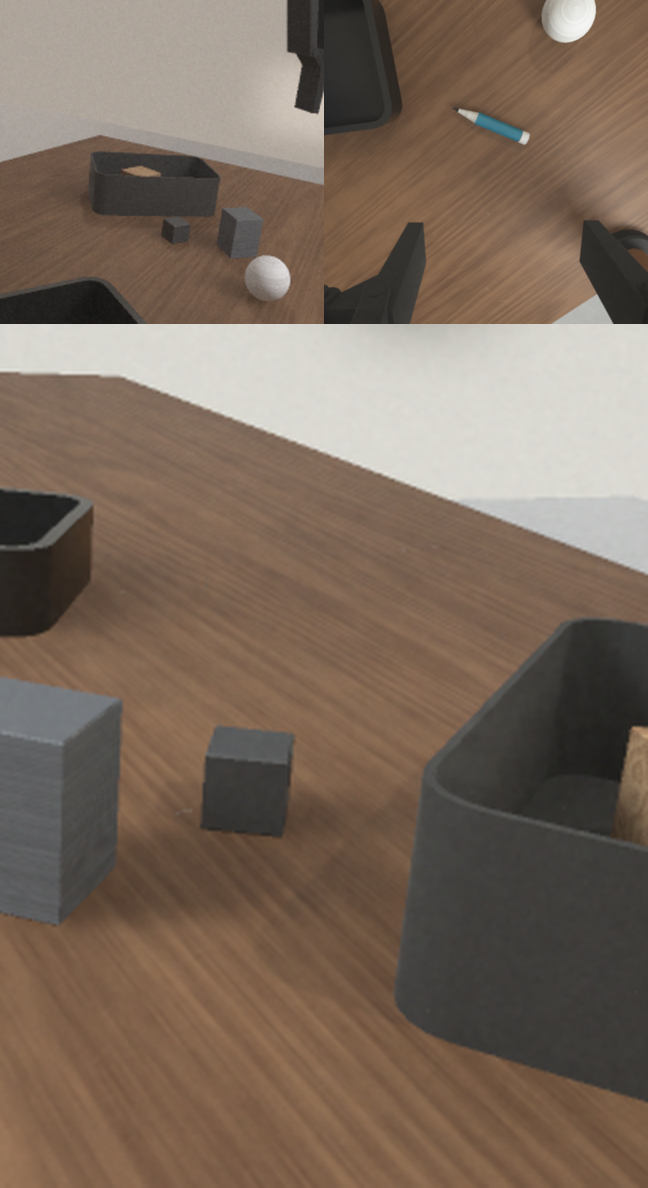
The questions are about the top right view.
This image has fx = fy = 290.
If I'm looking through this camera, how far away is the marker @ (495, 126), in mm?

367 mm

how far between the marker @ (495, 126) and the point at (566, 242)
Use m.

0.201 m

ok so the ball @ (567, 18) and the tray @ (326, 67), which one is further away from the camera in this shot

The tray

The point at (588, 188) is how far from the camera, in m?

0.408 m

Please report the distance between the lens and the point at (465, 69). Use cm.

36.4 cm

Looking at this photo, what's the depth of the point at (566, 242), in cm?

42.8 cm

